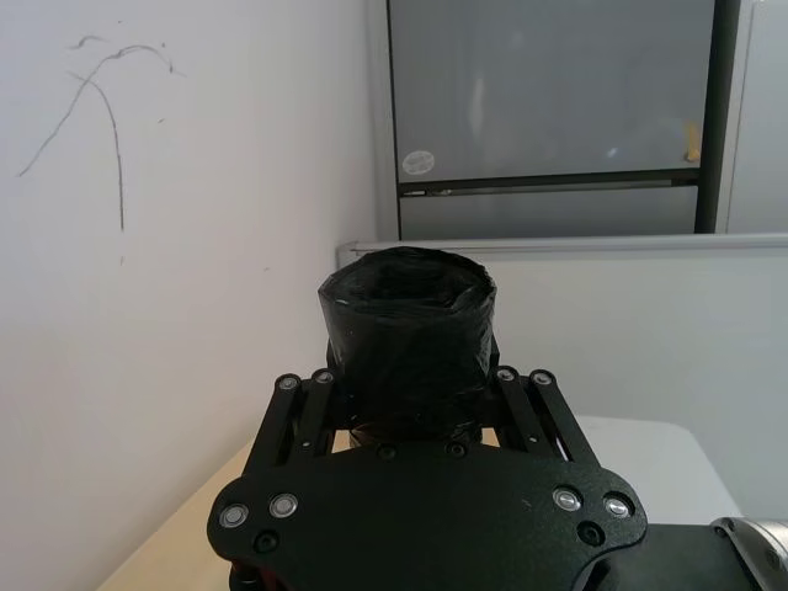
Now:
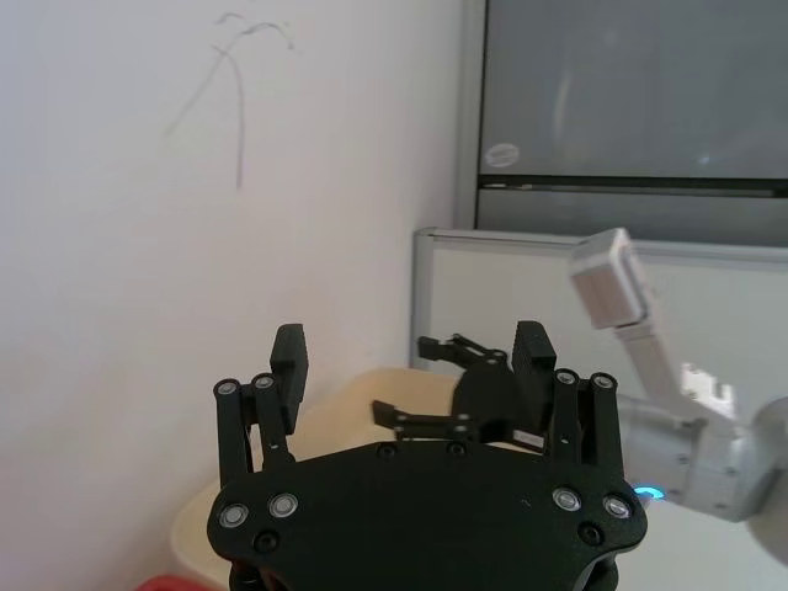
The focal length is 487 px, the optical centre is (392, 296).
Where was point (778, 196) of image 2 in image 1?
[678, 185]
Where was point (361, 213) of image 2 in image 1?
[274, 236]
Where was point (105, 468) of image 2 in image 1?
out of view
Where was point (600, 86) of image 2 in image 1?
[506, 89]
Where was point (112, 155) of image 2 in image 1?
out of view
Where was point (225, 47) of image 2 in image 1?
[88, 74]
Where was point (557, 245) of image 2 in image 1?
[479, 250]
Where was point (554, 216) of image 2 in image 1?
[476, 219]
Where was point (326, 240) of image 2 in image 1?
[237, 269]
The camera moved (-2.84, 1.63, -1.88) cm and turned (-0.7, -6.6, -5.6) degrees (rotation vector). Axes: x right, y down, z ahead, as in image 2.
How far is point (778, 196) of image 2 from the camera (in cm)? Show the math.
Match in image 1: (678, 185)
Lens distortion: small
Corrected for the turn = (678, 185) rotated by (0.7, 6.6, 5.6) degrees = (771, 203)
Shift in x = 771 - 778 = -7 px, too small to triangulate
Depth by eye ≈ 83.6 cm
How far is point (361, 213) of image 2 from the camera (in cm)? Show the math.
Match in image 1: (274, 236)
Lens distortion: small
Corrected for the turn = (274, 236) rotated by (0.7, 6.6, 5.6) degrees = (338, 223)
Shift in x = 338 - 361 = -23 px
Pixels from centre = 338 - 392 = -54 px
Depth = (focal length · move right - pixels from centre · move ahead) / shift = (487 · (-2.84) - (-54) · (-1.88)) / (-23) = (-1383.08 - 101.52) / (-23) = -1484.6 / (-23) = 64.5 cm
